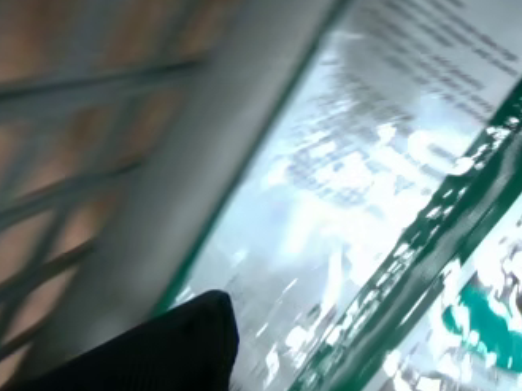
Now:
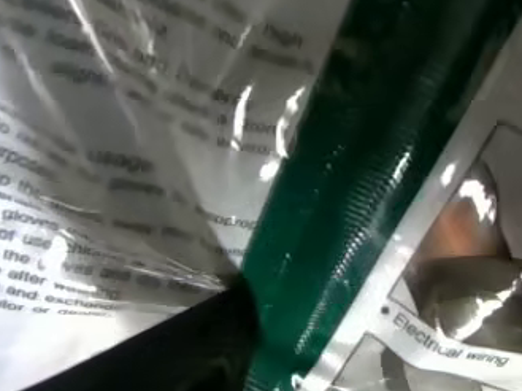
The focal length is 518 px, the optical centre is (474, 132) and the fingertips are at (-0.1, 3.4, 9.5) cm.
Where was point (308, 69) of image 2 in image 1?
[515, 74]
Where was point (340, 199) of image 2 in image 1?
[509, 149]
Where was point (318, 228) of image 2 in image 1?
[492, 166]
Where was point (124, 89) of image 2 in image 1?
[415, 74]
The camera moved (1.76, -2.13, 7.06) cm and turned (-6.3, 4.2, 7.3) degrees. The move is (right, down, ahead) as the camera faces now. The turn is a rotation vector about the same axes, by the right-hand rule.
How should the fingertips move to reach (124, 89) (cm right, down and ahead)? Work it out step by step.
In image 1: (415, 74)
Lens distortion: small
Without the rotation = (415, 74) rotated by (6.3, -4.2, -7.3) degrees = (364, 25)
Disparity in x = 364 - 124 = 240 px
Pixels from centre = 364 - 474 = -110 px
Depth = (focal length * move right - pixels from centre * move ahead) / disparity = (518 * 1.76 - (-110) * 7.06) / 240 = (911.68 - (-776.6)) / 240 = 1688.28 / 240 = 7.0 cm
Right of the camera = (x - centre x) * depth / focal length = (124 - 474) * 7.0 / 518 = -4.7 cm
Down from the camera = (y - centre y) * depth / focal length = (89 - 132) * 7.0 / 518 = -0.6 cm
Offset = (right, down, depth) - fingertips = (-4.7, -0.6, 7.0) - (-0.1, 3.4, 9.5) = (-4.6, -4.0, -2.5) cm
Would the fingertips close on that exact spot? no
